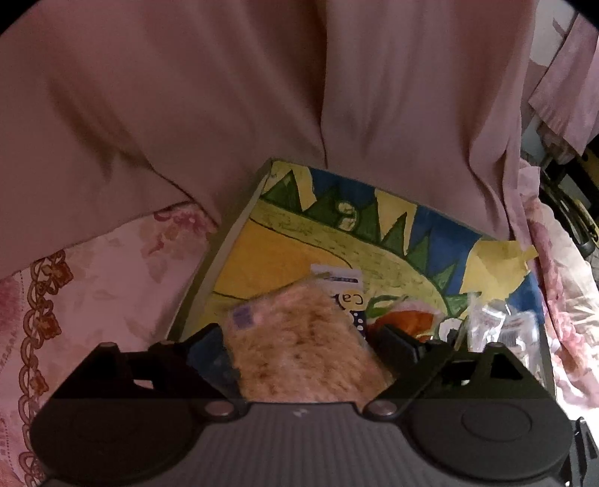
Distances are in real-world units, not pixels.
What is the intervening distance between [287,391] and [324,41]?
1.011ft

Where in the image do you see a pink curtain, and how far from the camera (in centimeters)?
[261,93], 25.6 centimeters

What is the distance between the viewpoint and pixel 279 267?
24.5 centimetres

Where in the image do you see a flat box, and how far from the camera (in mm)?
(239, 224), 251 mm

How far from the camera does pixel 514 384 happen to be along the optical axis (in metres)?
0.060

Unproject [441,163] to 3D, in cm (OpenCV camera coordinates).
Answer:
(19.7, -13.7, 34.0)

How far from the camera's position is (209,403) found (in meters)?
0.063

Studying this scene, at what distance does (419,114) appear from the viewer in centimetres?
30.7

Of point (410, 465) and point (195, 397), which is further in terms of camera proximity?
point (195, 397)

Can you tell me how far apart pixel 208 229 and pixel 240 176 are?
7.5 cm

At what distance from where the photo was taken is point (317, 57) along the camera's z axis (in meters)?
0.239

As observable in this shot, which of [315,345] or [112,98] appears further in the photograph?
[112,98]

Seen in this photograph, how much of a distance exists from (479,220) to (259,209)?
296 mm

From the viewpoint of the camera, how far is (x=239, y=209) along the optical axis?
9.70 inches

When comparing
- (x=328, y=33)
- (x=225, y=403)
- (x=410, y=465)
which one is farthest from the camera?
(x=328, y=33)

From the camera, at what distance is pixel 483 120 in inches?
10.77

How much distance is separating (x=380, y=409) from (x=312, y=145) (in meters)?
0.325

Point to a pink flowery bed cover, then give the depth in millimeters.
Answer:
[112,270], 192 millimeters

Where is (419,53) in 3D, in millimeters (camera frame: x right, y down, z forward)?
(145, -254, 248)

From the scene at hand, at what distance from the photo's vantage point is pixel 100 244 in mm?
200
